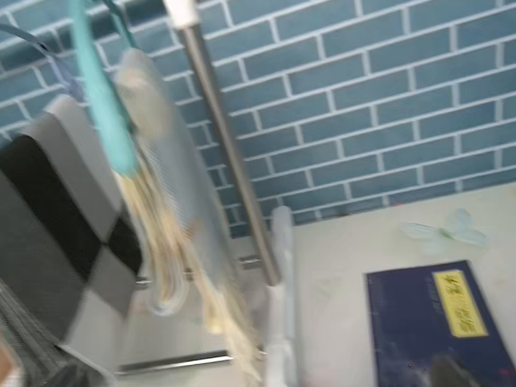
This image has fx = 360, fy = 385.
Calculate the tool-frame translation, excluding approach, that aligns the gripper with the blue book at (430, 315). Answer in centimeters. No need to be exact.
21cm to the right, 24cm down
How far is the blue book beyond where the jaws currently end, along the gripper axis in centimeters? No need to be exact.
25cm
